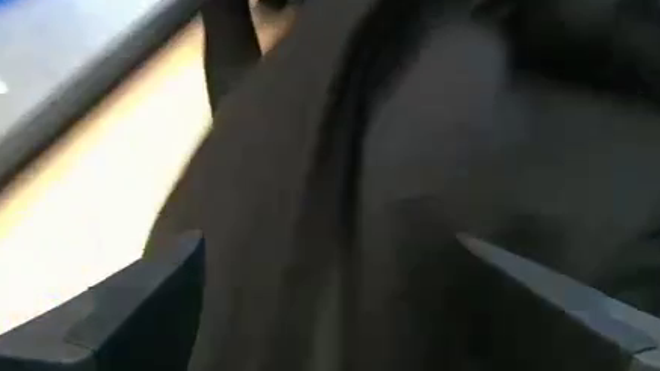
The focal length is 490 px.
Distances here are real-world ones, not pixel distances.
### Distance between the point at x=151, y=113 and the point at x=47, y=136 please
75 mm

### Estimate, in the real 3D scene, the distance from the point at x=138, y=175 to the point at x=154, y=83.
89 mm

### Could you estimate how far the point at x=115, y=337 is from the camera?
62 mm

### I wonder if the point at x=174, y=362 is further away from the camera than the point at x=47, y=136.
no

